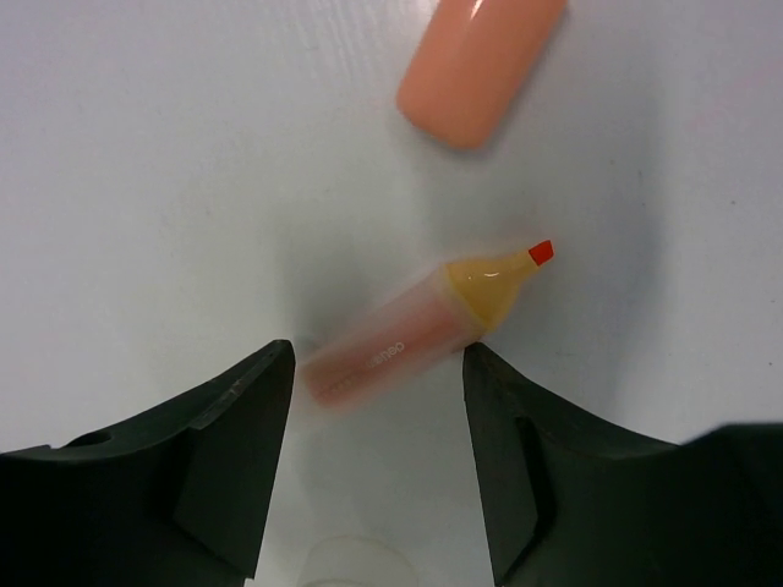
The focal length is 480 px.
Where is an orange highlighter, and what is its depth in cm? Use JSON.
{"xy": [466, 299], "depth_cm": 13.1}
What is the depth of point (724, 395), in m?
0.141
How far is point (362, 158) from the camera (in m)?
0.128
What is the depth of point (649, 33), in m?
0.105
